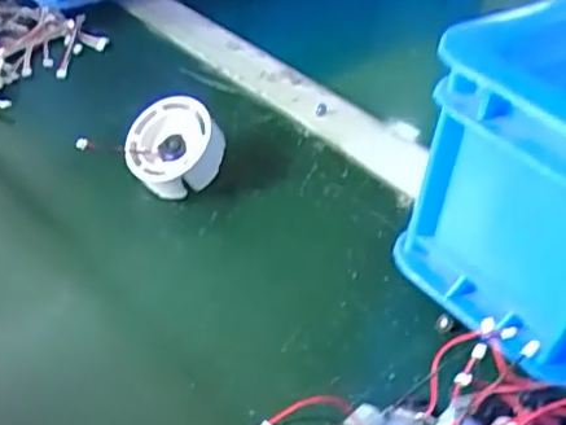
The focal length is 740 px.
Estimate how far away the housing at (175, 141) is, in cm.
44.7
